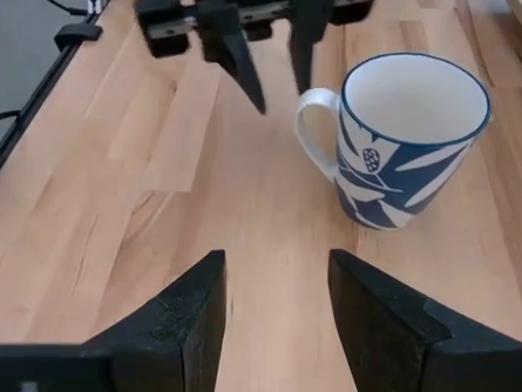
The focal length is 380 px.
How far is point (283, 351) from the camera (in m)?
0.251
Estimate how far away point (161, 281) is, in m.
0.286
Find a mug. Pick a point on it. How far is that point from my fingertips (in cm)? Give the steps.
Where the fingertips would meet: pixel (282, 262), depth ≈ 10.9 cm
Mug: pixel (411, 106), depth ≈ 25.6 cm
Forward = object depth - fingertip depth = 25.6 - 10.9 = 14.7 cm
Right of the fingertips ≈ 10.2 cm
Down from the fingertips ≈ -8.1 cm
Total distance = √(forward² + right² + down²) = √(14.7² + 10.2² + (-8.1)²) = 19.6 cm
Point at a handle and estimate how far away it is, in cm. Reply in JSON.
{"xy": [320, 96], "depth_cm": 25.6}
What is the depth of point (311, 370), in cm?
24.3
